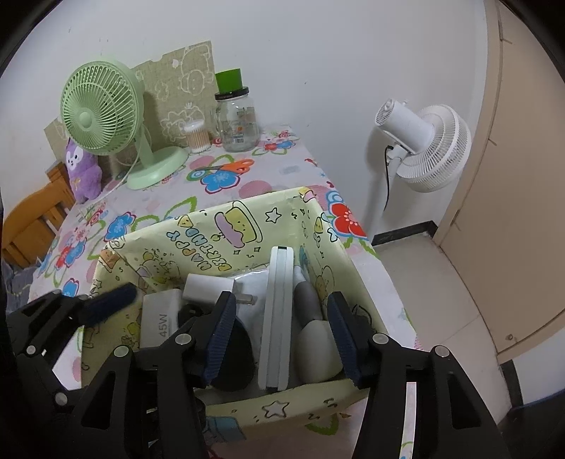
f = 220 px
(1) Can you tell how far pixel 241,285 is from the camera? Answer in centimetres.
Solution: Approximately 21.8 centimetres.
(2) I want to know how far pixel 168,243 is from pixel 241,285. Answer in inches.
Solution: Approximately 3.4 inches.
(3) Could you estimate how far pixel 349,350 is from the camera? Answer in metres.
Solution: Approximately 0.076 metres.
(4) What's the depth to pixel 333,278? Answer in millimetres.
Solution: Approximately 136 millimetres.
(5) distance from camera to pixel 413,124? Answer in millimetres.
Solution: Approximately 419 millimetres.
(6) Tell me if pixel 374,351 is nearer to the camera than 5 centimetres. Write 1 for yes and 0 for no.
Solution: 0
